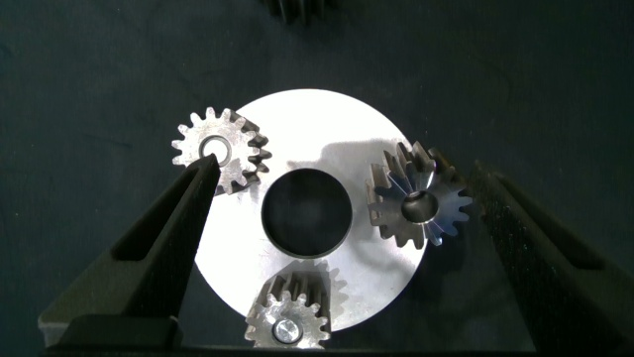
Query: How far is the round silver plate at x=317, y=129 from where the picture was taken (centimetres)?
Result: 17.8 cm
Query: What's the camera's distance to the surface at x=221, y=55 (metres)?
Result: 0.183 m
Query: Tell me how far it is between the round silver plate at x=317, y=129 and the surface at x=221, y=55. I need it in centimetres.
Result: 7.0 cm
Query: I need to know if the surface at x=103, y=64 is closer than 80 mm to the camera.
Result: Nope
